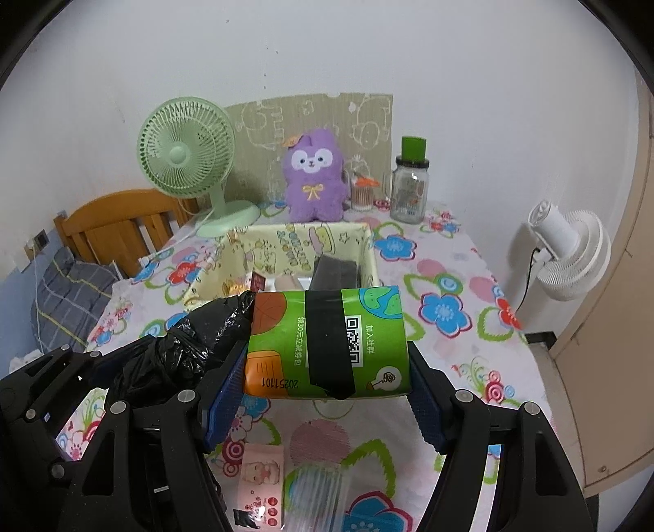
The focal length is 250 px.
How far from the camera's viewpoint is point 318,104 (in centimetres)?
49.1

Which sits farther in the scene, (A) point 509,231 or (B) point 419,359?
(A) point 509,231

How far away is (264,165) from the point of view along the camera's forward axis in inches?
23.62

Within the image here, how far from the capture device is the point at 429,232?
49.3 cm

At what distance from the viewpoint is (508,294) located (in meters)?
0.79

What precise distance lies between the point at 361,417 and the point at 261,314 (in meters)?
0.18

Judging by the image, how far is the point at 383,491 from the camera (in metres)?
0.16

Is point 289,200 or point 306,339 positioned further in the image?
point 289,200

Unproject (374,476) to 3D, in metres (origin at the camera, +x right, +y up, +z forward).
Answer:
(0.045, -0.179, 0.176)

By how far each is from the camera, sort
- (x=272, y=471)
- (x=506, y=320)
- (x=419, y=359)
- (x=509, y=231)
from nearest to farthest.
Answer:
1. (x=419, y=359)
2. (x=272, y=471)
3. (x=506, y=320)
4. (x=509, y=231)

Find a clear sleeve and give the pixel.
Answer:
(315, 491)

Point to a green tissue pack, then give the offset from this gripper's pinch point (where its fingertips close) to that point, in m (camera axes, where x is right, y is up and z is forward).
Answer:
[327,340], offset (0.000, 0.011, -0.024)

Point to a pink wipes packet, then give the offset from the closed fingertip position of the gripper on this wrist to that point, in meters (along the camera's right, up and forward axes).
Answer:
(262, 487), offset (-0.057, -0.147, 0.032)

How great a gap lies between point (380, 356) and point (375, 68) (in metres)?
0.62

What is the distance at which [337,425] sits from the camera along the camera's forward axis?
220 millimetres

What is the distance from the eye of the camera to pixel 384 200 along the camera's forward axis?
0.62m

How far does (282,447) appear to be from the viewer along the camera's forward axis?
0.20m

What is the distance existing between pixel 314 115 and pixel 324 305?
0.57 meters

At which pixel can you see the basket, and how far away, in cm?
(286,241), 34.1 cm

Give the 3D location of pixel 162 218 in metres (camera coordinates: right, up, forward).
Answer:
(-0.532, 0.202, 0.682)

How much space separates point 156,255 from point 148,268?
0.05 m
